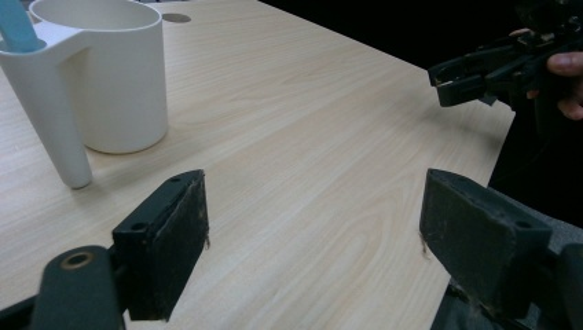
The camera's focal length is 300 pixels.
What is the distance between the camera and the toothbrush located at <17, 32>? Reply in plain English.
About 134 mm.
how far the spot at <497, 91> from the cup located at <109, 76>
Reply in plain English.
Roughly 330 mm.
Estimate how far the spot at <85, 261> lies from the toothbrush located at <17, 32> in the physical scene. Reply in plain English.
I get 136 mm.
is the camera less than 100 mm away from the cup located at <109, 76>
(Y/N)
N
Depth estimate for the spot at <175, 168>, please. Reply in plain English.
Approximately 234 mm.
